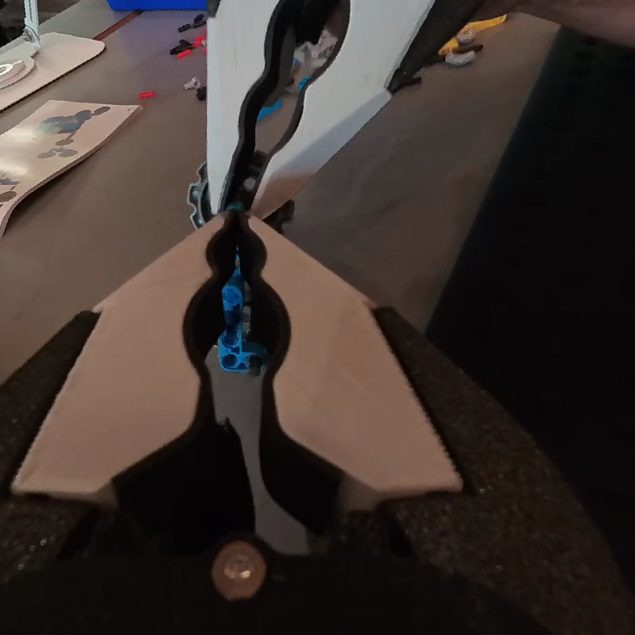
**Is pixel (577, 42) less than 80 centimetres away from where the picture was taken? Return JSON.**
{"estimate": true}

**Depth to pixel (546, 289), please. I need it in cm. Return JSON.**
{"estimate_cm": 21.8}

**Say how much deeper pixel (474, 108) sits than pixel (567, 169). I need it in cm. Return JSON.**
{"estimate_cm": 7.7}

